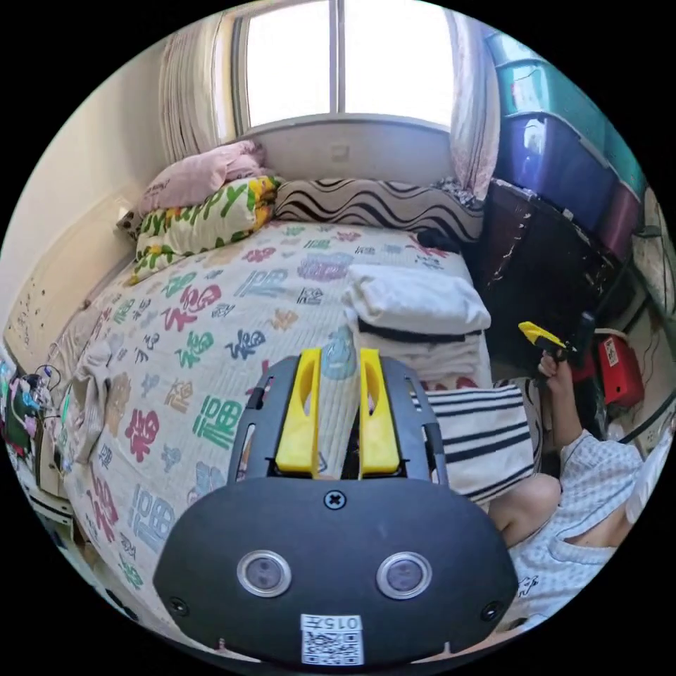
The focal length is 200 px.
How far does the camera sit from the surface at (329, 453)?
(A) 22.8 centimetres
(B) 32.1 centimetres
(B)

Of the two, the surface at (228, 294) and the surface at (348, 411), which is closest to the camera?
(A) the surface at (228, 294)
(B) the surface at (348, 411)
(B)

How far is the surface at (170, 414) from where the picture was taken?
(A) 23.6 centimetres
(B) 34.0 centimetres
(B)

what depth is the surface at (407, 171) at
(A) 87.1 centimetres
(B) 48.8 centimetres
(A)

How far back from the lens is the surface at (230, 496)?
(A) 1.0 centimetres
(B) 4.3 centimetres
(C) 2.1 centimetres
(D) 0.5 centimetres
(B)

depth of the surface at (205, 337)
(A) 46.5 centimetres
(B) 12.0 centimetres
(C) 23.7 centimetres
(A)

Kindly provide the distance between the surface at (228, 294) and the surface at (230, 496).
(A) 208.1 centimetres
(B) 117.6 centimetres
(C) 66.4 centimetres
(C)

